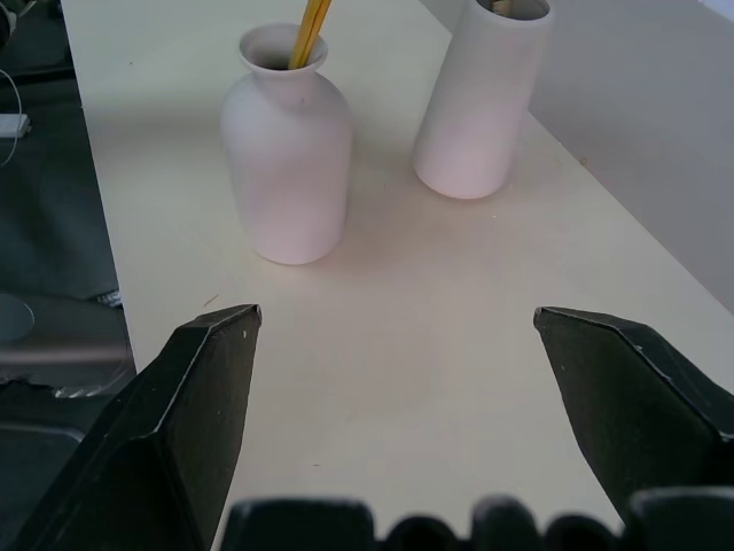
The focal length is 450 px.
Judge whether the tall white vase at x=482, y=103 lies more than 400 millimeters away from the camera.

Nope

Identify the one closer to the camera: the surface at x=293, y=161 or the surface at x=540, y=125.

It looks like the surface at x=293, y=161 is nearer.

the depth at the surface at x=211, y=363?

Roughly 73 millimeters.

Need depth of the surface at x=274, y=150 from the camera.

About 240 millimeters.

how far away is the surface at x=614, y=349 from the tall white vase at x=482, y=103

My estimate is 266 millimeters.

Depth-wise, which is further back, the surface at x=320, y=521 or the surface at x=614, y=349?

Farther: the surface at x=614, y=349

